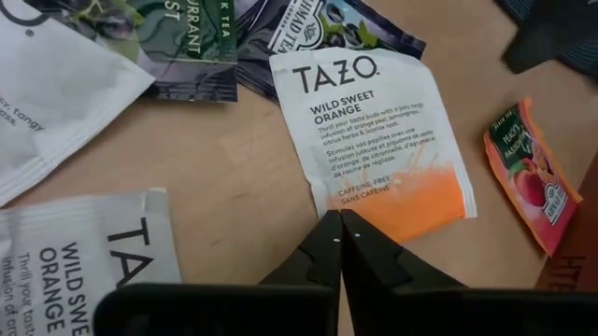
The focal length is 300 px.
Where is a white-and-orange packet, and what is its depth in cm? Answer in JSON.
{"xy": [374, 131], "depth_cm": 11.5}
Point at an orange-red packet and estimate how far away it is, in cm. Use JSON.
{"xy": [525, 177], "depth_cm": 16.6}
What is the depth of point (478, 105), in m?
0.169
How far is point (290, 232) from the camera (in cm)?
9.9
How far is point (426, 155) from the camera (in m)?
0.117
